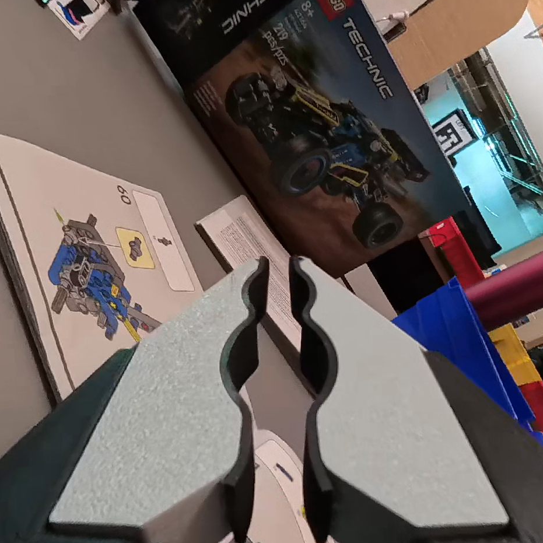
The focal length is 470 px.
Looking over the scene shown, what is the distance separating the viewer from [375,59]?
0.337 meters

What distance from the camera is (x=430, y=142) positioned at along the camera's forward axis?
0.351 meters

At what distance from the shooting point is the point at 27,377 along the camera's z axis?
138 millimetres

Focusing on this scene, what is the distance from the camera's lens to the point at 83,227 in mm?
191

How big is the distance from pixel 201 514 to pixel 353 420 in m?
0.028

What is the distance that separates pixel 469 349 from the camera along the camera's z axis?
379mm

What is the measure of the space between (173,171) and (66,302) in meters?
0.151

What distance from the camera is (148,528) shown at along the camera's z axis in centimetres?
6.1

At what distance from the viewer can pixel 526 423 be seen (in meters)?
0.527

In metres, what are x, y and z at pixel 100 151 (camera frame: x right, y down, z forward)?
(-0.083, -0.057, 0.235)

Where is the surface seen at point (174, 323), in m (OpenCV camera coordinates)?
(-0.021, 0.012, 0.102)

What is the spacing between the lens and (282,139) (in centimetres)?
36.7

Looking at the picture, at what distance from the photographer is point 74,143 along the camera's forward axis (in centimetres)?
21.9

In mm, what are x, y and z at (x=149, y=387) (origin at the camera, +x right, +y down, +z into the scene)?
(-22, 21, 84)
